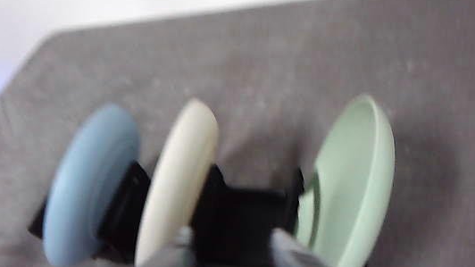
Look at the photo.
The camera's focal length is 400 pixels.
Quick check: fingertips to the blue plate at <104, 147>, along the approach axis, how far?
~0.281 m
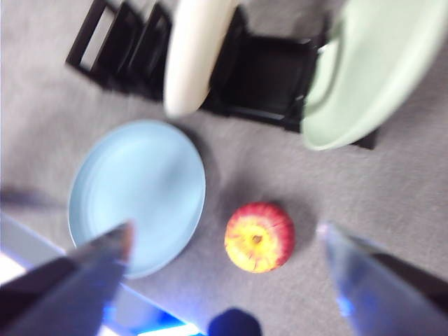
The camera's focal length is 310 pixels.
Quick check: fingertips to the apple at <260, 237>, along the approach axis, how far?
~0.142 m
